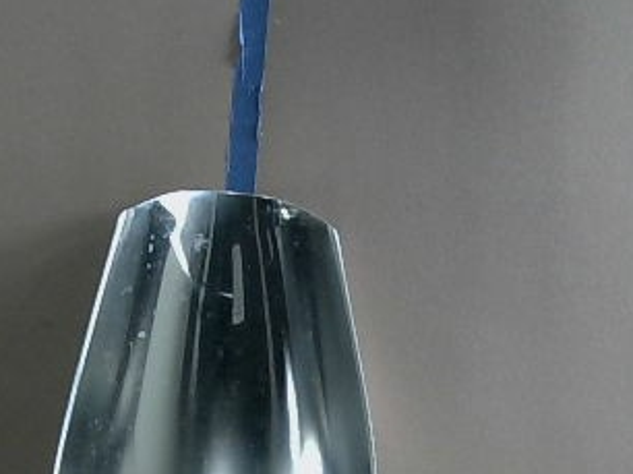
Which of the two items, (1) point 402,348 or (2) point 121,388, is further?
(1) point 402,348

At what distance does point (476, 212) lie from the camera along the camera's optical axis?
33.1 centimetres

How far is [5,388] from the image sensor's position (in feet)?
1.033

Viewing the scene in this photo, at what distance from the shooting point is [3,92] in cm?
32.2

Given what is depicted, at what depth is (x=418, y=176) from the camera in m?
0.331

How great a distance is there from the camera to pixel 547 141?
33.5 cm

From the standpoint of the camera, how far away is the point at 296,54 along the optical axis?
0.331 meters

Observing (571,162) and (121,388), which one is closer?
(121,388)

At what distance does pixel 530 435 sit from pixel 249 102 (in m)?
0.149

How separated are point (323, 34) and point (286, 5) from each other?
0.016 meters

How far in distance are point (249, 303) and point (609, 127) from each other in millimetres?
138

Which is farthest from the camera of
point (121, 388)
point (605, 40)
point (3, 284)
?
point (605, 40)

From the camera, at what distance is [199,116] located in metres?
0.327

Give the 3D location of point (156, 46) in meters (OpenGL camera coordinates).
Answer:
(-0.054, 0.064, -0.327)

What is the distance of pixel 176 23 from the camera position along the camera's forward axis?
328 mm

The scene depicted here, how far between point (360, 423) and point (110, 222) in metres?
0.108

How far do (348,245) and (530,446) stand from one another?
0.304ft

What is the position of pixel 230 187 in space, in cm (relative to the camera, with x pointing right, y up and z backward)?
(-2.9, 1.7, -32.6)

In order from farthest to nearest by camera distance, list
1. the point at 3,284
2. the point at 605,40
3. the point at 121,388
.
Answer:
1. the point at 605,40
2. the point at 3,284
3. the point at 121,388

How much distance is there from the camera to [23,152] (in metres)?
0.321

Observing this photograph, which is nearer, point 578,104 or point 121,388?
point 121,388

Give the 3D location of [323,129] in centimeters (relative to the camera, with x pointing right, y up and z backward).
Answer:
(0.2, 3.6, -33.0)

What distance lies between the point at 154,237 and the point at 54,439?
79 mm
